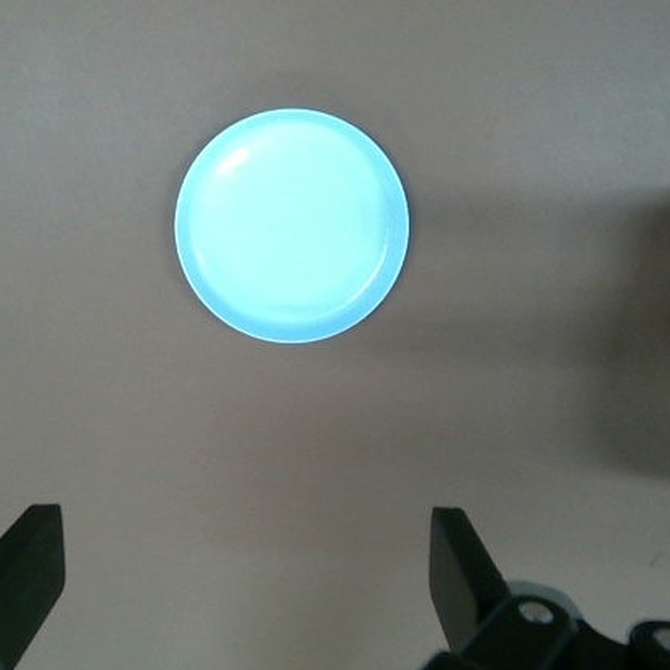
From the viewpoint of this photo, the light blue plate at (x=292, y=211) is 50 cm away.
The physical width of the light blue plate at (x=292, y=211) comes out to 19 cm.
